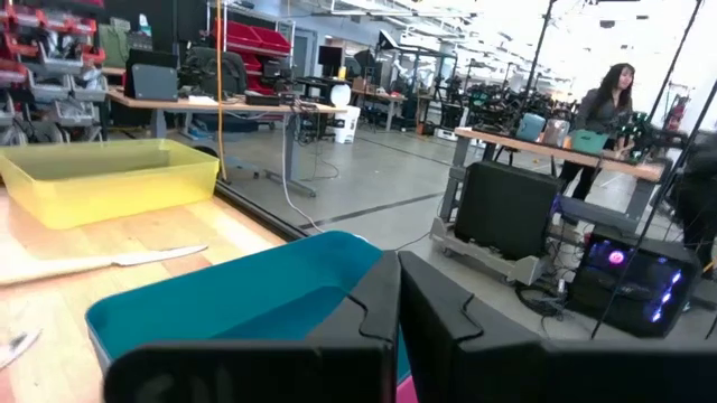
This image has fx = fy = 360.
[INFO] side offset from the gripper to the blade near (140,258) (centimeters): 26.8 to the left
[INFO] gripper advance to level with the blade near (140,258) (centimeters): 27.5
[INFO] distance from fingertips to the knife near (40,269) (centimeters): 43.2
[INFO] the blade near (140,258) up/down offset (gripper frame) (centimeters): 15.2 down
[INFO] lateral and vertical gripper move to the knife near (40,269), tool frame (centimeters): 34.1 to the left, 13.9 down
